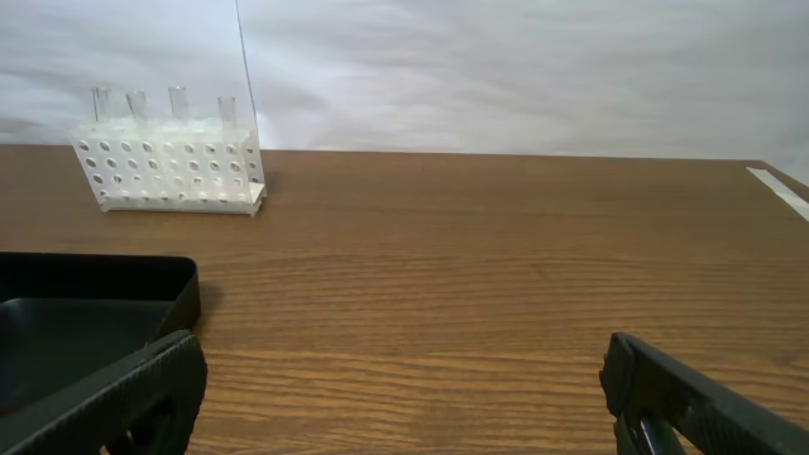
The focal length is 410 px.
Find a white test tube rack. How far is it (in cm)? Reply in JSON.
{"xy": [178, 163], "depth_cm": 43.3}
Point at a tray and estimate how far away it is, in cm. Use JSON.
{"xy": [91, 305], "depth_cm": 33.5}
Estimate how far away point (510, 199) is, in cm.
51.0
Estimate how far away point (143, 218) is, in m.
0.455
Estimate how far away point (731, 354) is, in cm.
31.4
